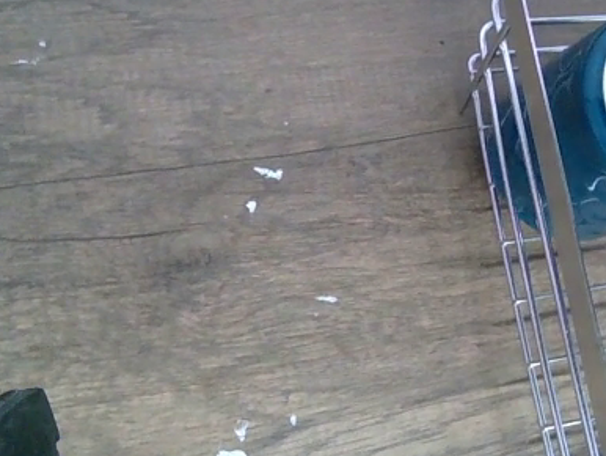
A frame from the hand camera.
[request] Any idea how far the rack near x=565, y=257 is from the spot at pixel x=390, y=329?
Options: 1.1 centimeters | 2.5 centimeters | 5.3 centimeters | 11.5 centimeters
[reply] 11.5 centimeters
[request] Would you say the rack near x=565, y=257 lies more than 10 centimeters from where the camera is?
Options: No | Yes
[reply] Yes
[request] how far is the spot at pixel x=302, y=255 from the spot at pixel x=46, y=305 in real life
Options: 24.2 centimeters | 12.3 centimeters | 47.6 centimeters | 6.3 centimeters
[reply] 12.3 centimeters
